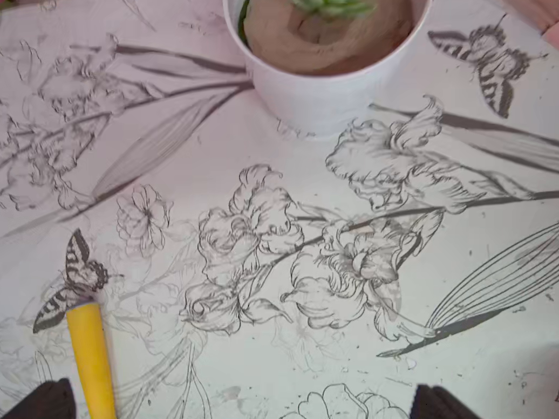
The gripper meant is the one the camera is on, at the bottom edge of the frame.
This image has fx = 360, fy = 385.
the white plant pot located at x=317, y=105 lateral position vs fingertips - right 47 millimeters
the yellow handle located at x=83, y=316 lateral position vs fingertips - left 136 millimeters
fingertip plane to the yellow handle located at x=83, y=316 - 165 millimeters
TCP vertical move in camera frame for the white plant pot located at x=317, y=105 - up
